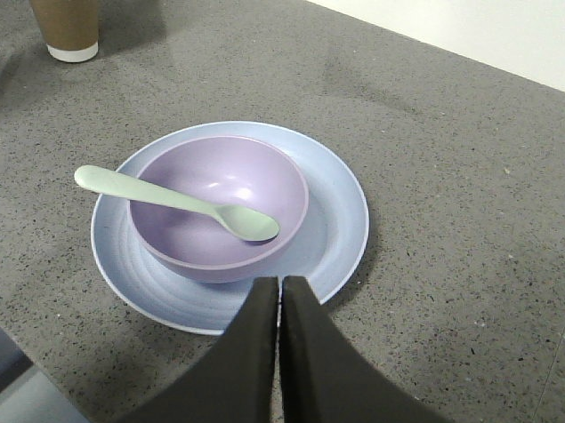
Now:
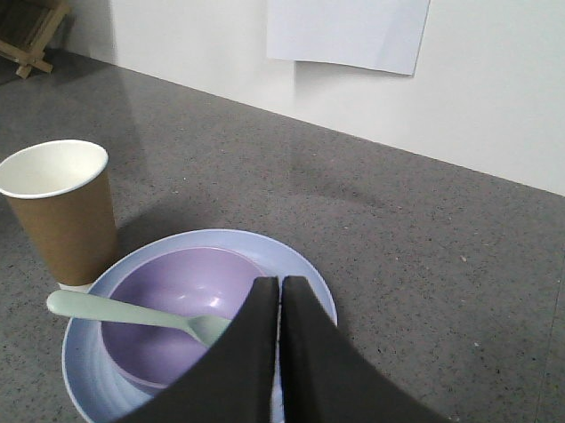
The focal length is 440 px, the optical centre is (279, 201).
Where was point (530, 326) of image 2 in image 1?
out of view
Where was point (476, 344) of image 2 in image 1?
[510, 256]
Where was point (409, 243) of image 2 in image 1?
[450, 151]
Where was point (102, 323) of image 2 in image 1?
[131, 202]
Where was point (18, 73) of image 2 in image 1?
out of view
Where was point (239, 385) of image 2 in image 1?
on the gripper
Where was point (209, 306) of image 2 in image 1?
[238, 196]
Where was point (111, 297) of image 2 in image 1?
[140, 177]
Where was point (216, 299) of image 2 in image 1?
[246, 191]
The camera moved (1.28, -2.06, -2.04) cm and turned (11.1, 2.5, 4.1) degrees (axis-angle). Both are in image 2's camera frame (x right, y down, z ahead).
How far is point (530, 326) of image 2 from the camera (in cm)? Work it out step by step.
Match in image 1: out of view, so can't triangulate
Depth by eye ≈ 41.3 cm
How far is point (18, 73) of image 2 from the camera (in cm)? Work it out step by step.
Match in image 1: out of view, so can't triangulate
Depth by eye ≈ 88.0 cm
